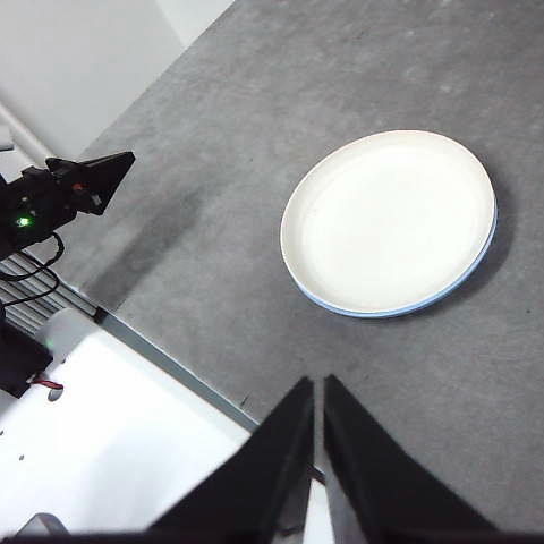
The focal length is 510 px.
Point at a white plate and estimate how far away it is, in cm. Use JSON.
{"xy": [389, 223], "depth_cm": 49.1}
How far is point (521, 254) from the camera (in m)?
0.431
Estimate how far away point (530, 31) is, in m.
0.584
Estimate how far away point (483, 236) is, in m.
0.428
